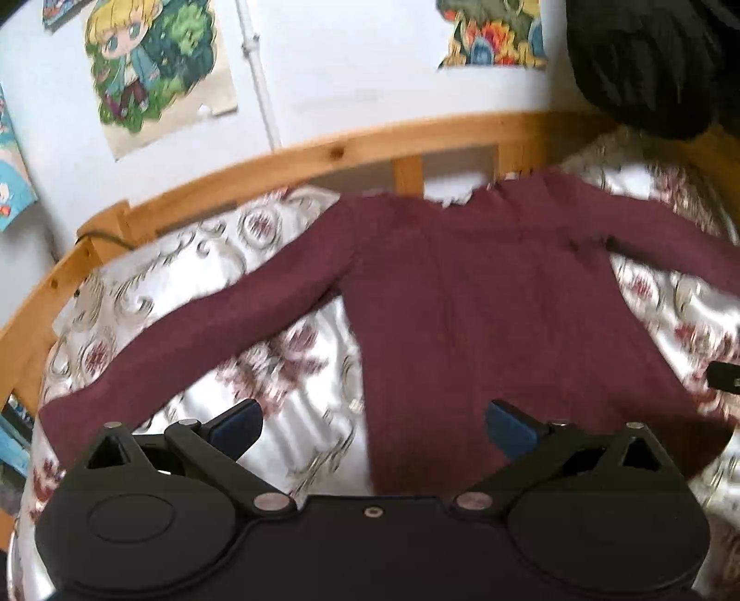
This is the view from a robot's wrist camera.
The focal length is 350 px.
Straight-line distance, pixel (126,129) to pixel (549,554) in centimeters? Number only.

72.3

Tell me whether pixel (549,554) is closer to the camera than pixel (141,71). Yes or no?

Yes.

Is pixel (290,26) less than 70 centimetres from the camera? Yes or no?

Yes.

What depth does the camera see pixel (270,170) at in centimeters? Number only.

50.0

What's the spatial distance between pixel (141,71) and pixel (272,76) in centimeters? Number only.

24.7

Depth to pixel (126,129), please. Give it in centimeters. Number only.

43.2

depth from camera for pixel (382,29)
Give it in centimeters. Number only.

43.8

